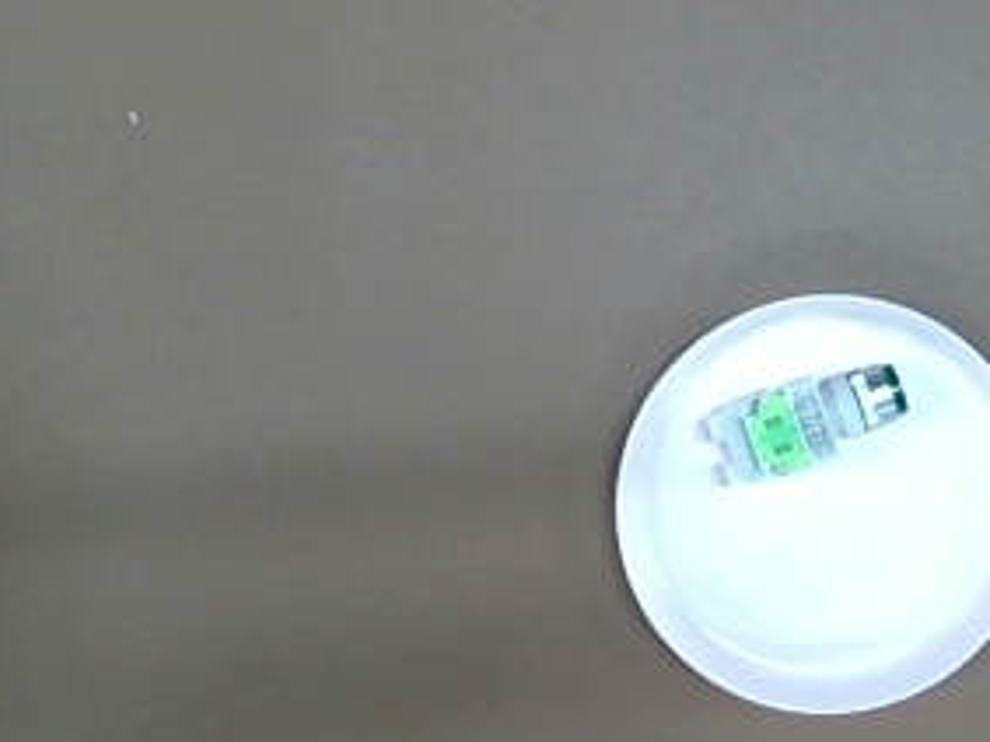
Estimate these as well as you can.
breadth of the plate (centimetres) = 19
